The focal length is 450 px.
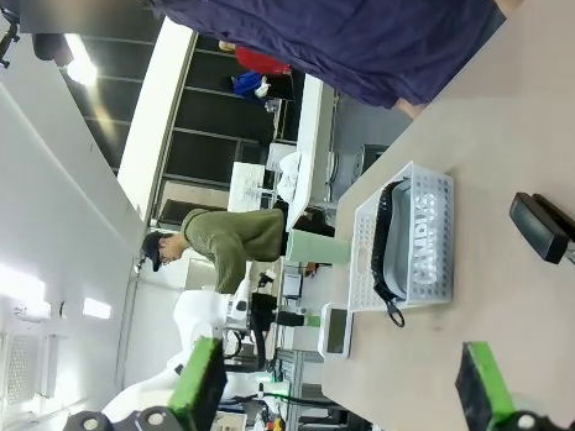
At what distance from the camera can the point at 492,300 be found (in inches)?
19.62

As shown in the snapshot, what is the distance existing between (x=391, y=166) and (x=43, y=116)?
8.561 ft

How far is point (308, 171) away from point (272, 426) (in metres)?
1.481

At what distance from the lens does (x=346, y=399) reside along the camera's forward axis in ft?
3.240

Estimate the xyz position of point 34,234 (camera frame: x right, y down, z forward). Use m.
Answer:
(-1.749, 0.129, 2.746)

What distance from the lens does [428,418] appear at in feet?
1.971

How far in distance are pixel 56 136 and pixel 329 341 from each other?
2682mm

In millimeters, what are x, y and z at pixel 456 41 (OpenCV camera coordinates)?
(292, -305, 700)

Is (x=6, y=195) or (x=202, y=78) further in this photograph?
(x=202, y=78)

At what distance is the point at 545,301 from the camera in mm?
401

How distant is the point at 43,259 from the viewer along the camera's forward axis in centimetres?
291.8

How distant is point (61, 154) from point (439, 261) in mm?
3128

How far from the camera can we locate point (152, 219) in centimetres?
560.4

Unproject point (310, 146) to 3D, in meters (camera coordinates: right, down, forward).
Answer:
(0.115, -0.344, 2.208)

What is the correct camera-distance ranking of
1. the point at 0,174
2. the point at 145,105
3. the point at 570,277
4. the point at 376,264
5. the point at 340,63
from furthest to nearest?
the point at 145,105 → the point at 0,174 → the point at 340,63 → the point at 376,264 → the point at 570,277

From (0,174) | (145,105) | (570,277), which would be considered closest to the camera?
(570,277)

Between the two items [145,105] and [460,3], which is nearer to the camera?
[460,3]

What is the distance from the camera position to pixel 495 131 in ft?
1.784

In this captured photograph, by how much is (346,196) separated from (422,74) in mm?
584

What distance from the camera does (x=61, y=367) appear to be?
326.7 cm

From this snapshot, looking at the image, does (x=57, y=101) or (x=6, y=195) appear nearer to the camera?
(x=6, y=195)

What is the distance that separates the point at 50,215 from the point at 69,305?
2.941 ft

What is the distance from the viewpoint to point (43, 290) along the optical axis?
2.946 metres
